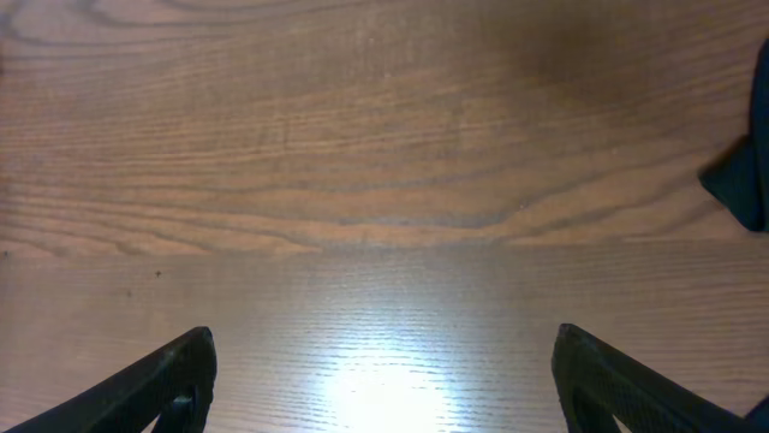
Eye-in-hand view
### Which direction, left or right, aligns the end effector with the small dark cloth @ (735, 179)?
right

### How far in the gripper's pointing direction does the small dark cloth lie beyond the fingertips in cm?
roughly 15.4 centimetres

